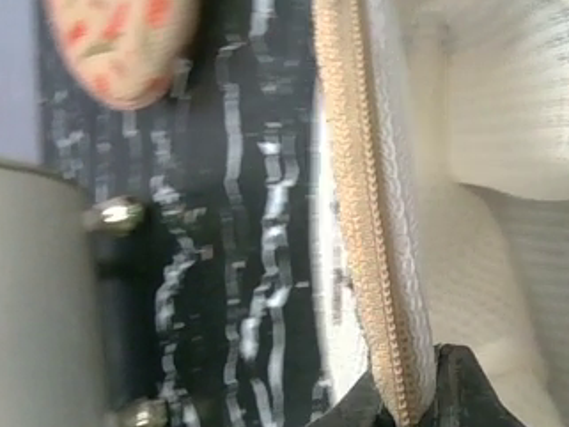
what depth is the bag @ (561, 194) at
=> 18.5 cm
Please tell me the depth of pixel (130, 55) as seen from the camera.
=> 45.4 cm
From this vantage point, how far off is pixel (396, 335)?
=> 11.0 cm
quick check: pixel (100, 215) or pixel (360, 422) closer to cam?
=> pixel (360, 422)
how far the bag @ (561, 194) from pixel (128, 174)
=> 38.8 cm
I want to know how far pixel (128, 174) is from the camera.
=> 53.5 cm
